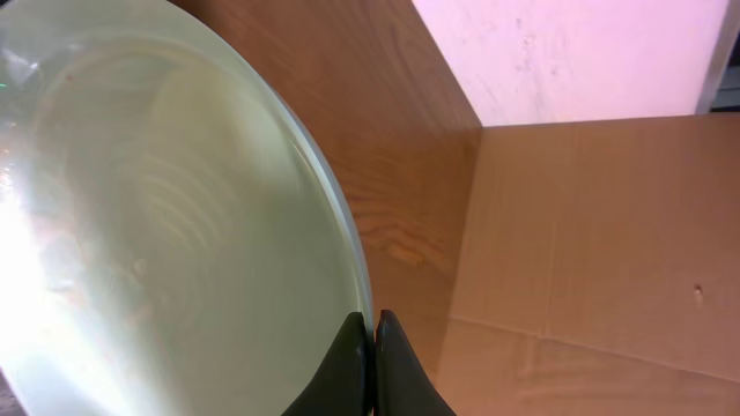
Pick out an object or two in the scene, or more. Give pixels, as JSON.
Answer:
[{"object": "tilted mint-blue plate", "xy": [174, 231]}]

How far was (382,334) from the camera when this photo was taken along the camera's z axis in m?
0.08

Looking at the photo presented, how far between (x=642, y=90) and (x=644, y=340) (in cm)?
40.6

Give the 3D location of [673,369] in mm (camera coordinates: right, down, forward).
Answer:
(453, 241, 549)

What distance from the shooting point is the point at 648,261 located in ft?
1.98

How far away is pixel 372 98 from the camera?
0.47 metres

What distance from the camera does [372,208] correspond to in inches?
19.13

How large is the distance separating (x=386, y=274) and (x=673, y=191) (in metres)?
0.51

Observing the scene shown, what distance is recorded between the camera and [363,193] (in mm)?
467

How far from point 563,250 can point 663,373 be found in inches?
8.86

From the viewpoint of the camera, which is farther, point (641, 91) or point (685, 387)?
point (641, 91)

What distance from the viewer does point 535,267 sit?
2.247 feet

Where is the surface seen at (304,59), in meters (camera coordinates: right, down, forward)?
(-0.062, -0.146, 0.372)

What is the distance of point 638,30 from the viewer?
1.718ft

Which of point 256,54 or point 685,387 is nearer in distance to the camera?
point 256,54

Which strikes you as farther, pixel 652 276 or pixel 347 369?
pixel 652 276

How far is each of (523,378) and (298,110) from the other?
1.912 feet

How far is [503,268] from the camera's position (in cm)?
71.1
